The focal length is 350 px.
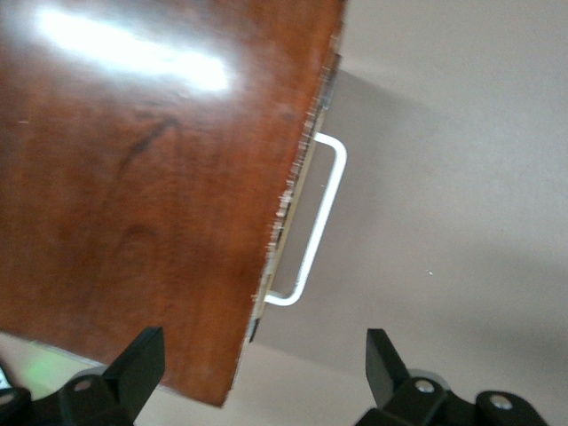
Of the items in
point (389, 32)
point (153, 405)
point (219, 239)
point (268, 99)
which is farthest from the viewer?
point (153, 405)

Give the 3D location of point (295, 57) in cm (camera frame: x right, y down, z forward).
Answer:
(0.6, -11.3, 24.2)

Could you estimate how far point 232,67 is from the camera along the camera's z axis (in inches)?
9.75

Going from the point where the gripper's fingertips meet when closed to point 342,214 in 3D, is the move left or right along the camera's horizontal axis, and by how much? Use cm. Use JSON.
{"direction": "right", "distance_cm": 8.6}

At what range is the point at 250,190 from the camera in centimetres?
26.3

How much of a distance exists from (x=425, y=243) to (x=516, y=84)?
0.224m

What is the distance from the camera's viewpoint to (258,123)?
0.253 meters

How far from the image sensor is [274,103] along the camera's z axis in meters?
0.249

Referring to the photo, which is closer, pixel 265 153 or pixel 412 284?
pixel 265 153

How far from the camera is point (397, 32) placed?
422 mm

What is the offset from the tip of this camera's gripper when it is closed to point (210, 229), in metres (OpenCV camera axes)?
(-0.050, -0.052, 0.107)

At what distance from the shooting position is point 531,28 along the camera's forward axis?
0.406 m

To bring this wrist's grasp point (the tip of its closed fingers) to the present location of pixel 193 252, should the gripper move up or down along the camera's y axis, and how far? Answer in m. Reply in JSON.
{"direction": "up", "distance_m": 0.034}

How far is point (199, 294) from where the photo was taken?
0.283 meters

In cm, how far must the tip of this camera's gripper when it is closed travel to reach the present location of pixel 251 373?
40.8

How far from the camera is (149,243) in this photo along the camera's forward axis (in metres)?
0.280

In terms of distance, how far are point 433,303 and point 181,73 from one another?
42.4 cm

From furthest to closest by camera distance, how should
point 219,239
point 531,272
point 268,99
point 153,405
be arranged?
1. point 153,405
2. point 531,272
3. point 219,239
4. point 268,99

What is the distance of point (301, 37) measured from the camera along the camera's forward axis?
23.9 centimetres

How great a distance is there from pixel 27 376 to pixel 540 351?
801 millimetres

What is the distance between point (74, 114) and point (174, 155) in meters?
0.086

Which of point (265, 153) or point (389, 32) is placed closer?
point (265, 153)

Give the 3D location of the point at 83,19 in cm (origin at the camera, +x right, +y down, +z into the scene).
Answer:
(-15.1, -14.7, 25.4)

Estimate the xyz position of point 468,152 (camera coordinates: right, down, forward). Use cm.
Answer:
(23.2, -8.3, 43.7)

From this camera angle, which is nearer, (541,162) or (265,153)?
(265,153)

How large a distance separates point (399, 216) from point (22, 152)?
413 millimetres

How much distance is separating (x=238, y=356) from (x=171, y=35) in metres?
0.257
